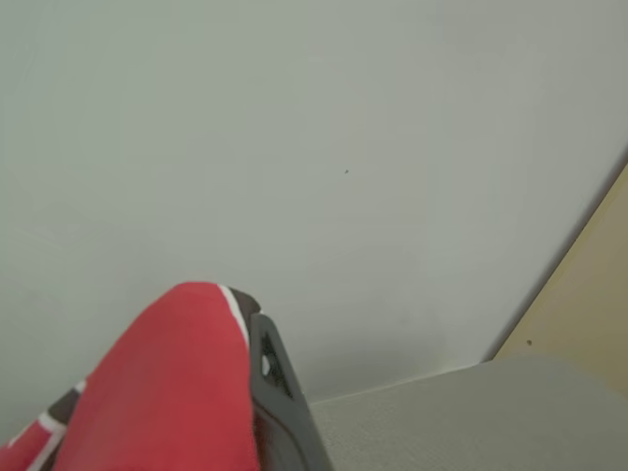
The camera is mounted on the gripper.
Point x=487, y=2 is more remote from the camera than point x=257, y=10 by 0.138 m.
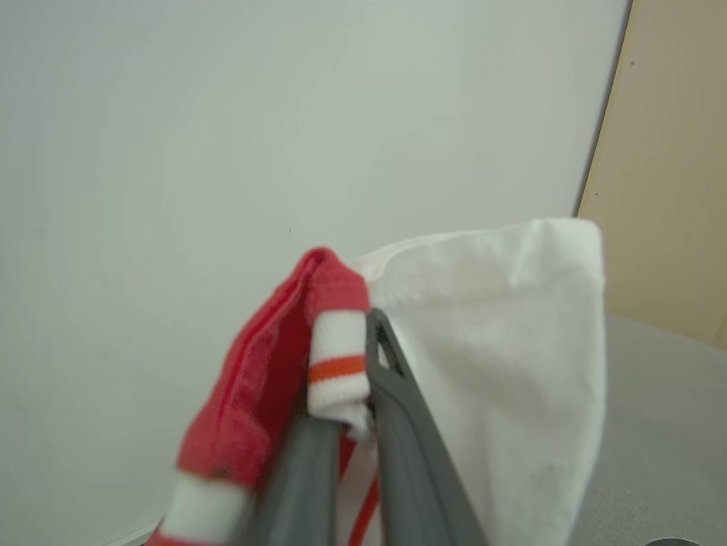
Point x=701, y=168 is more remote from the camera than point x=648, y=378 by 0.411 m.
